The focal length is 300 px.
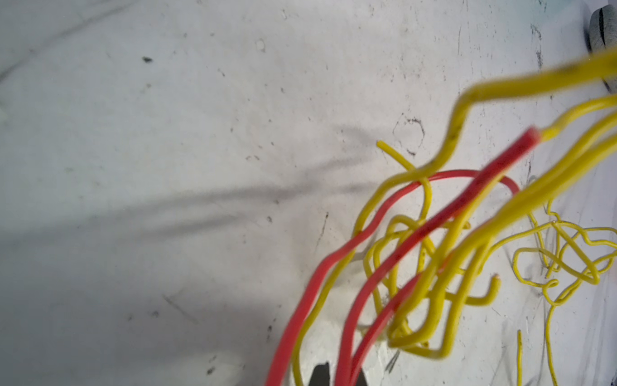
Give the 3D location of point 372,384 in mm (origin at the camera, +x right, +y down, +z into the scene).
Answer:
(28, 76, 124)

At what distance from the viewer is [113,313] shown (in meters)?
0.083

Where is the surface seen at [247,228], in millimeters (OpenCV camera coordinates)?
(-20, 11, 104)

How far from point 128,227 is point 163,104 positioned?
34 mm

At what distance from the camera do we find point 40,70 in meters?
0.083

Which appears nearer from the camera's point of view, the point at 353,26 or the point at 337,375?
the point at 337,375

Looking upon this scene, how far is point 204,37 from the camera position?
10.5 centimetres

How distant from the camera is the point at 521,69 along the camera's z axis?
0.244 meters

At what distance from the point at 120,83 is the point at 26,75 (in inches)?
0.73

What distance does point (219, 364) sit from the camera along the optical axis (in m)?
0.095

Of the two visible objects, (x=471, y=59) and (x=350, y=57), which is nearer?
(x=350, y=57)

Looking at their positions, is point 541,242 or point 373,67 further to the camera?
point 541,242

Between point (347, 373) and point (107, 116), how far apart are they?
9.2cm

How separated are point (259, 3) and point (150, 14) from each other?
0.124 feet

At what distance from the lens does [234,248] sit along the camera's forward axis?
0.333 ft

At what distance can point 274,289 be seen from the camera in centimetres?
10.7

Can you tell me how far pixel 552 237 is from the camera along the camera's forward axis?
0.800ft

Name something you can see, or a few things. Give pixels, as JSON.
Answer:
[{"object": "red cable", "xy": [288, 342]}]
